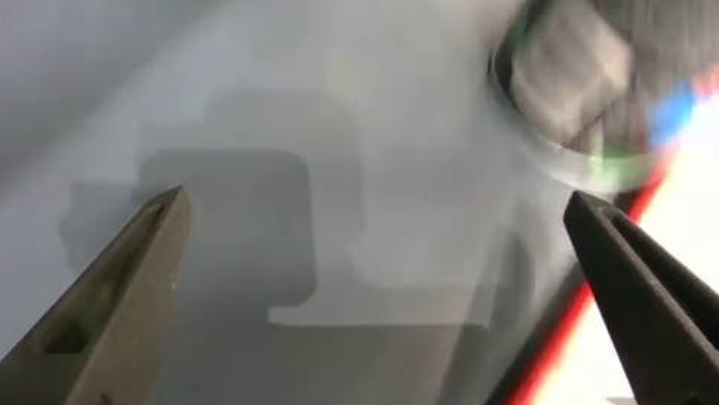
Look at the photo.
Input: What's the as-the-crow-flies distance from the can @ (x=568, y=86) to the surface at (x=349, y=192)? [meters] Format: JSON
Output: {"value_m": 0.063}
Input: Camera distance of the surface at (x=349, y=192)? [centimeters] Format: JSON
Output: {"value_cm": 13.8}
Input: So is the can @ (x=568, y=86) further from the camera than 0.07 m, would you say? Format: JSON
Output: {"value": true}
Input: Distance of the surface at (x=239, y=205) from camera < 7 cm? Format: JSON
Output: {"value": false}
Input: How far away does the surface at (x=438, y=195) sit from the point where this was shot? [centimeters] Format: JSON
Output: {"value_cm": 14.0}
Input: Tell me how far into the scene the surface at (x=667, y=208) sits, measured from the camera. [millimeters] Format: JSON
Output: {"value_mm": 157}
